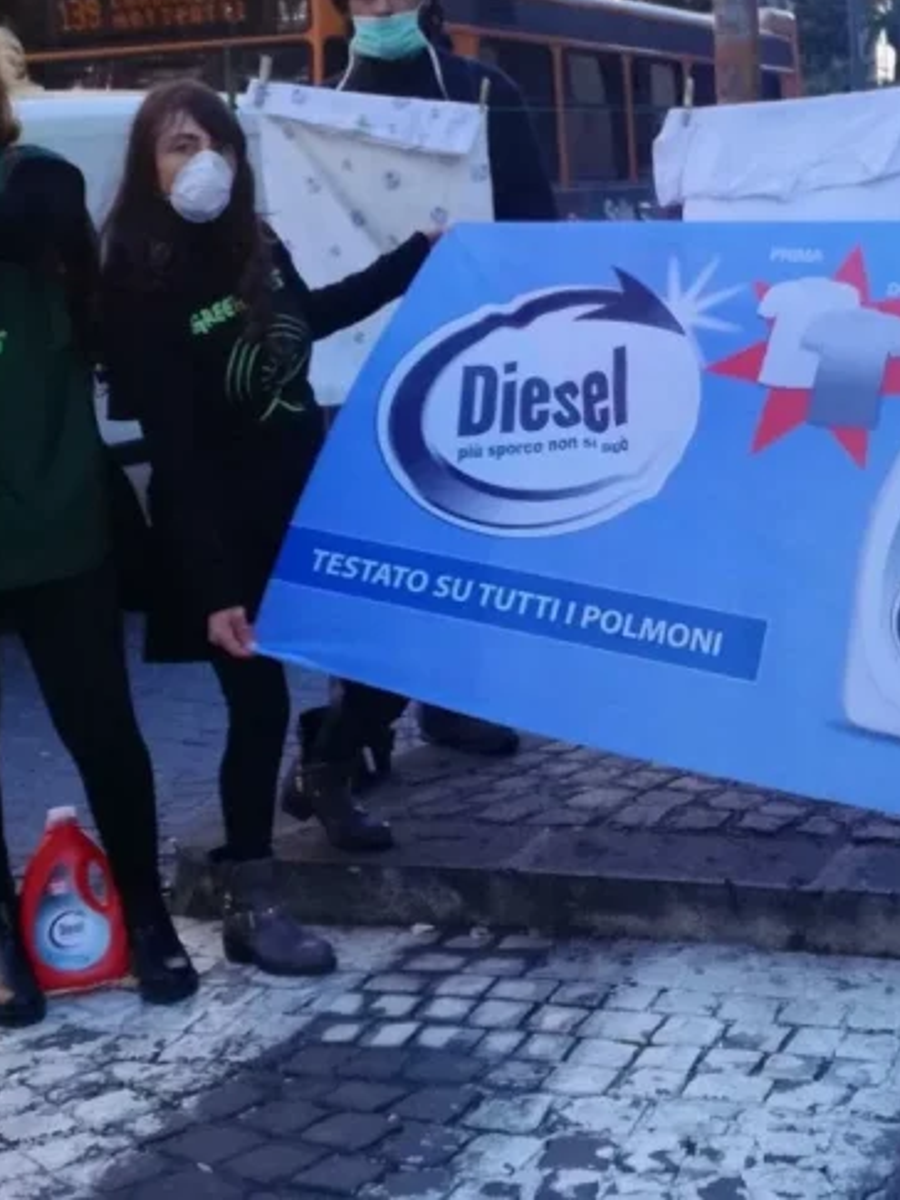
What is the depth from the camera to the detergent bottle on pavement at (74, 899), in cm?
444.1
